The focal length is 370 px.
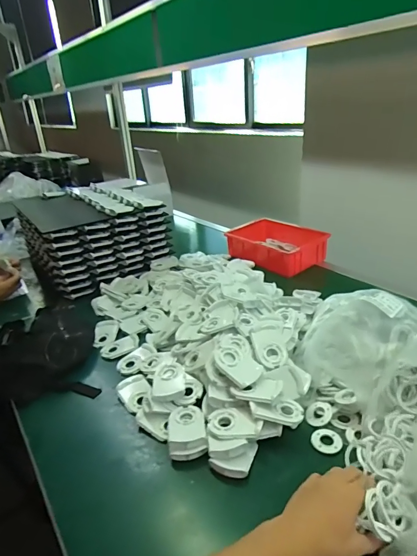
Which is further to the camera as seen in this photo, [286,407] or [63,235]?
[63,235]

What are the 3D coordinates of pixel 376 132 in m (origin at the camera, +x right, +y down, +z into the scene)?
(0.491, -0.425, 1.094)

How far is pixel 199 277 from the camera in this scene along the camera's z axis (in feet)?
3.250

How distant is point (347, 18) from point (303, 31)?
184 millimetres

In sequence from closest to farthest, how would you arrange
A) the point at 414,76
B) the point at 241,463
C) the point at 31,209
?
the point at 241,463
the point at 414,76
the point at 31,209

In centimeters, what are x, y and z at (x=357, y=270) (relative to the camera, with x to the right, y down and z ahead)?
(48.5, -2.3, 122.1)

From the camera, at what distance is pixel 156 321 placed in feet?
3.008

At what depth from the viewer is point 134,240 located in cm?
117.1

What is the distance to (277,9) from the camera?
5.348ft

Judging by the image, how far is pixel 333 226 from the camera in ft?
4.025

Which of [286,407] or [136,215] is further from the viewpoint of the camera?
[136,215]

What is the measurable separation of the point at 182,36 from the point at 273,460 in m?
1.760

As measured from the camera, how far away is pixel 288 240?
136.0 centimetres

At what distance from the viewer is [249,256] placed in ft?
4.192

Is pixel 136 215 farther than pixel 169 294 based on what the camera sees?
Yes

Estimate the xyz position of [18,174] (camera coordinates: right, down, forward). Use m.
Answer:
(-1.309, -0.713, 2.585)

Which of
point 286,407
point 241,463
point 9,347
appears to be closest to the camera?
point 241,463

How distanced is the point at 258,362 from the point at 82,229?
0.655m

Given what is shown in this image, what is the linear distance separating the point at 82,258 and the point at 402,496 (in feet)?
3.056

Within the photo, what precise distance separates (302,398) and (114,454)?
0.329m

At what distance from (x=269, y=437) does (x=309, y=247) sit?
0.722 metres

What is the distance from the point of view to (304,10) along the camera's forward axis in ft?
5.348

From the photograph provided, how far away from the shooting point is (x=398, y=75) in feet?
3.371
